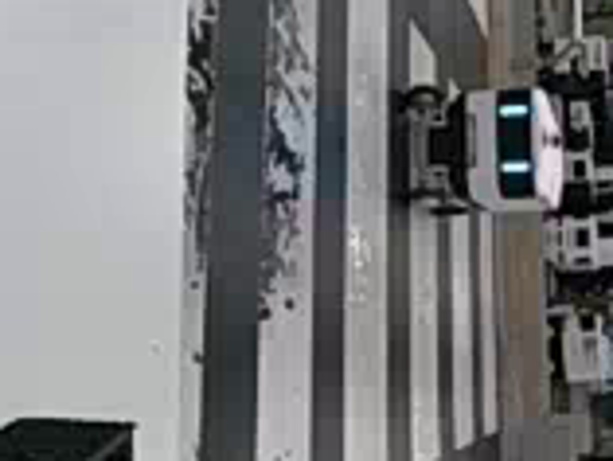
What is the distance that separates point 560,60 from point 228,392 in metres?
7.10

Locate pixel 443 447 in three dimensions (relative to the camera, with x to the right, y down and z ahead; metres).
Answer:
(0.755, 1.181, 4.614)

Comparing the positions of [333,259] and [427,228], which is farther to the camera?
[427,228]

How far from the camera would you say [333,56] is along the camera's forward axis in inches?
126.36

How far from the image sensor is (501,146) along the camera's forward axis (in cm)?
388.4

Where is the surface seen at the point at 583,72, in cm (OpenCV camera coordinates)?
(301.9, -172.5, 884.9)

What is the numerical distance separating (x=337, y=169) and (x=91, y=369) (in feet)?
8.89

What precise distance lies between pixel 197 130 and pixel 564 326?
7306mm

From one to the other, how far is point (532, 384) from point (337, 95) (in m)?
4.45

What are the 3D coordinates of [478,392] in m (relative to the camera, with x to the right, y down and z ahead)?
(1.145, 1.072, 5.551)

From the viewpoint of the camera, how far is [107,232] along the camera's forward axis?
1.833ft

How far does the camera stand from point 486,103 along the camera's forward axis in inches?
155.35

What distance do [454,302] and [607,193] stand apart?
517.8cm

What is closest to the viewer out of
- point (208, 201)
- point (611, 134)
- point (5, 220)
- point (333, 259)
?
point (5, 220)

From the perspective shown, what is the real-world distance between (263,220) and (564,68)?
266.95 inches

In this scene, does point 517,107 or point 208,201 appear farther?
point 517,107

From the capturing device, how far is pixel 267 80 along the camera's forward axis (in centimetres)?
264.5

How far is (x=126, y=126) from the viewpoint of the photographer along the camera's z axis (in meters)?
0.58

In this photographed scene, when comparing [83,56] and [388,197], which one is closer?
[83,56]

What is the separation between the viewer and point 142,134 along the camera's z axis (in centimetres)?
60.0

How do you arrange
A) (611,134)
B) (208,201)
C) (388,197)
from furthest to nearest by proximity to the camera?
(611,134), (388,197), (208,201)

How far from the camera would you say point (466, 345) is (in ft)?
17.24

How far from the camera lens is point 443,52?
199.67 inches
